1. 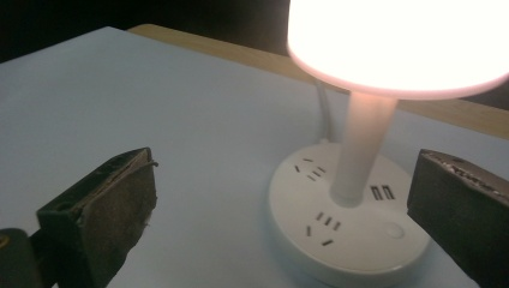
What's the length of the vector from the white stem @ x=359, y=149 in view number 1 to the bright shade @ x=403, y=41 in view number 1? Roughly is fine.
~3 inches.
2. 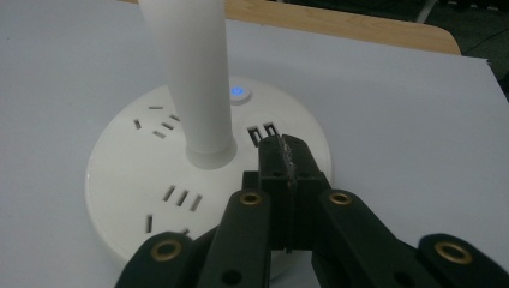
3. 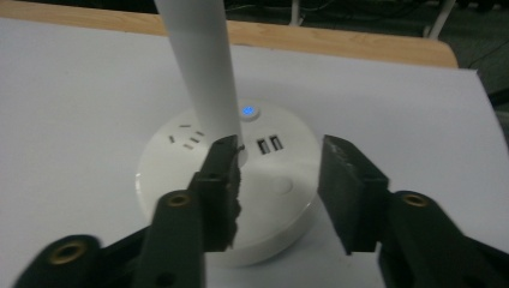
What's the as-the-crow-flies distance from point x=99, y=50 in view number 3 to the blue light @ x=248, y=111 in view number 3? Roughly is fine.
~10 inches.
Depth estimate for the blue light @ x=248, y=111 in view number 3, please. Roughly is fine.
~7 inches.
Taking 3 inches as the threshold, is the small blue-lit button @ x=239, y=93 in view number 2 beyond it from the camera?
Yes.
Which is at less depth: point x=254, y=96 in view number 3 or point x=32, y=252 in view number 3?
Point x=32, y=252 in view number 3.
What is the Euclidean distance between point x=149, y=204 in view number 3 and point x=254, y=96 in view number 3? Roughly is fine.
~5 inches.
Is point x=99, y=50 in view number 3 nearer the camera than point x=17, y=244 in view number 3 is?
No.
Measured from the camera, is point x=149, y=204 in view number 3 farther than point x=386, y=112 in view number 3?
No.
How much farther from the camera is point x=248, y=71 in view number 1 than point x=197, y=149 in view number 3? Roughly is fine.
9 inches.
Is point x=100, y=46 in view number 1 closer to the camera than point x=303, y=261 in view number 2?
No.
